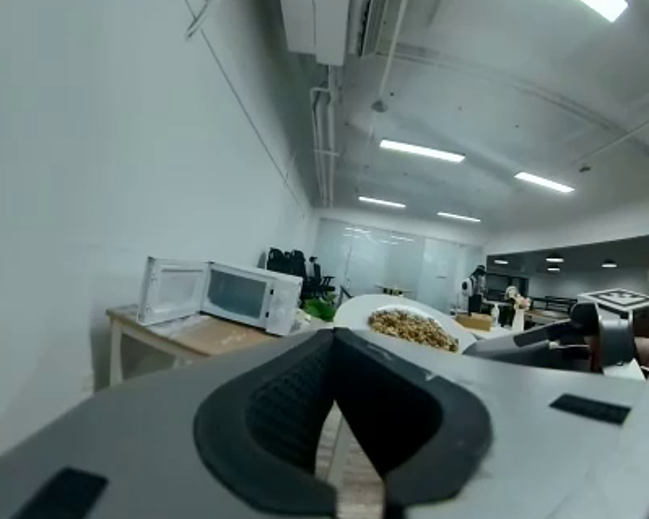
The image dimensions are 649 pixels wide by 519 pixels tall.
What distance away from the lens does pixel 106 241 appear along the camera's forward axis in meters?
0.812

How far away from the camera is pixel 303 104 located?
322.1 cm

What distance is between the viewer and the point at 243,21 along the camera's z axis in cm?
113.8

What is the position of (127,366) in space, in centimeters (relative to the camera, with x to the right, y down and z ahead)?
(-98.8, 58.6, 104.7)

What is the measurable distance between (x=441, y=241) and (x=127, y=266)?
6254 mm

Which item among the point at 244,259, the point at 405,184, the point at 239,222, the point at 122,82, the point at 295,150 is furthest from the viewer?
the point at 405,184

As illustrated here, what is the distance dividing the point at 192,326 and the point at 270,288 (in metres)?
0.366

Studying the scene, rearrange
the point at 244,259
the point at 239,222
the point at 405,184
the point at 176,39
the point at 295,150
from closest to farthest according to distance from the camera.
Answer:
the point at 176,39 < the point at 239,222 < the point at 244,259 < the point at 295,150 < the point at 405,184

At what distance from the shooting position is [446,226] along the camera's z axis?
5826 millimetres

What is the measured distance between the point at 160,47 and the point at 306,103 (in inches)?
118.63

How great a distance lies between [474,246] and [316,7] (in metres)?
6.180

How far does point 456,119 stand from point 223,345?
13.548ft

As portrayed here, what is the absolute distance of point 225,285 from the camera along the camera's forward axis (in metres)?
1.139

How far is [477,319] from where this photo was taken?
1924 millimetres

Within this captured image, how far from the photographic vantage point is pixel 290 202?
387.5 cm

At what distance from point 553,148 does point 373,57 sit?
3473mm

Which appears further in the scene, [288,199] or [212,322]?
[288,199]

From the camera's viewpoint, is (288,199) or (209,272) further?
(288,199)

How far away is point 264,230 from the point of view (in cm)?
295.0

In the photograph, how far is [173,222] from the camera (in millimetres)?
1234

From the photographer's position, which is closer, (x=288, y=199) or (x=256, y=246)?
(x=256, y=246)

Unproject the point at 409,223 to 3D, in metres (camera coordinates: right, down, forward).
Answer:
(2.134, -0.866, 5.945)

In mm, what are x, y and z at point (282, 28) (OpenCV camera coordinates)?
(-427, -2199, 1713)
